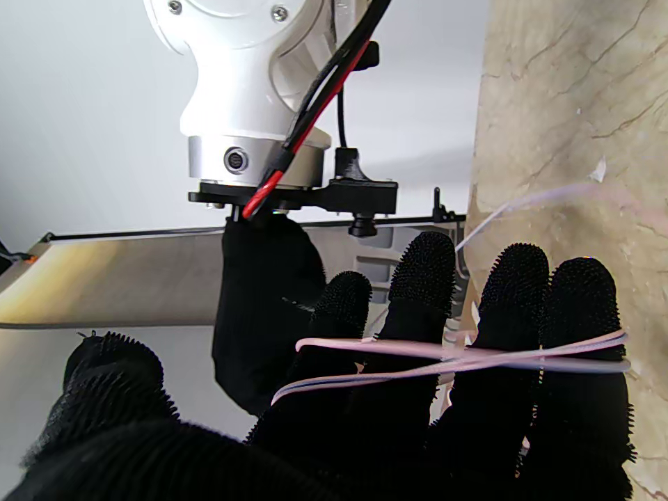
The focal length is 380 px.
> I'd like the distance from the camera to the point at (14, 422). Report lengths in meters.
0.681 meters.
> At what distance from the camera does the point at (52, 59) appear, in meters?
1.501 meters.
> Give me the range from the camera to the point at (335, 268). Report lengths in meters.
0.975 meters.
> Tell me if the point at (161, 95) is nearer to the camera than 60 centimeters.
No.
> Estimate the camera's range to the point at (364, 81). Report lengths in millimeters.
1443 millimeters.
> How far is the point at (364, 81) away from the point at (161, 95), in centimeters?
78.3 centimeters.
